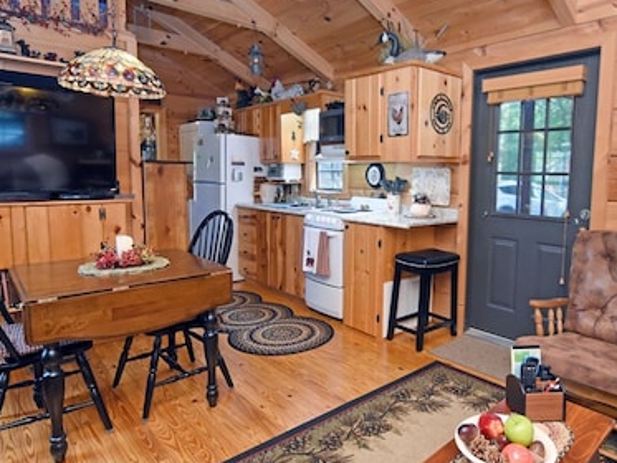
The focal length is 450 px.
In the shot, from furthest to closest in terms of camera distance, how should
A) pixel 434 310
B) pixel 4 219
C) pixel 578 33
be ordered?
pixel 434 310 > pixel 4 219 > pixel 578 33

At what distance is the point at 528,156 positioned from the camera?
3.05 meters

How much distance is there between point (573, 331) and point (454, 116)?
1862mm

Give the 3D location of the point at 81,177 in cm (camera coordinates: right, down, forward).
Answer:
(-154, -39, 344)

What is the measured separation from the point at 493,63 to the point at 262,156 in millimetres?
2986

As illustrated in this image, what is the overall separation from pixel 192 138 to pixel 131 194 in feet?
7.07

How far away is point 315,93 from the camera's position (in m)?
4.65

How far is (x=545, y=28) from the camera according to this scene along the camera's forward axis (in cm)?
278

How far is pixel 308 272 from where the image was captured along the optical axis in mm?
4038

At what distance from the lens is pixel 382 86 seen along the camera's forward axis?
11.3 ft

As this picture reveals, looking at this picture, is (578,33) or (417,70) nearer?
(578,33)

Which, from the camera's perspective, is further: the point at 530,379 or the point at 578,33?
the point at 578,33

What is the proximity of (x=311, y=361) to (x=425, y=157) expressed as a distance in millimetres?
1690

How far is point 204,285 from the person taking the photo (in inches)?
99.5

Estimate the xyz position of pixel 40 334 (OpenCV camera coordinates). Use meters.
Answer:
(-1.10, 0.43, 2.12)

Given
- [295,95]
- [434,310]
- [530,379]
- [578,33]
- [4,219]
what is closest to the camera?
[530,379]

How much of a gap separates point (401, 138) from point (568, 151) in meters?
1.20

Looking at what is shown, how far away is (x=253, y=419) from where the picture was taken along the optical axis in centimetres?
249

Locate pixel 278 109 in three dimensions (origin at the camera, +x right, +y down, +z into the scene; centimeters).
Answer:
(-29, -138, 510)

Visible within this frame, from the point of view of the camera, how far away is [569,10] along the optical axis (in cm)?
255

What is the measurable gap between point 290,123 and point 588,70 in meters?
3.04

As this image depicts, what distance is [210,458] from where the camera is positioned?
219 centimetres

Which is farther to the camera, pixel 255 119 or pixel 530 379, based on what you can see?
pixel 255 119
